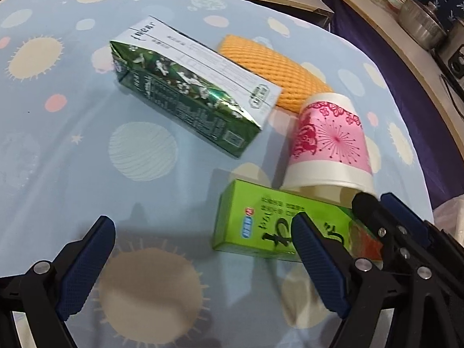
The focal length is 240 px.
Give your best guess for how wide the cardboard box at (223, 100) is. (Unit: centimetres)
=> about 5.4 centimetres
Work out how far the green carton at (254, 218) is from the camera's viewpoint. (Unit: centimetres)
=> about 12.9 centimetres
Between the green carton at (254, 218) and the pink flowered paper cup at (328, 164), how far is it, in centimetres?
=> about 5.8 centimetres
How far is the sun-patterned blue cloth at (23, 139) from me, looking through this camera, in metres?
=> about 0.148 metres
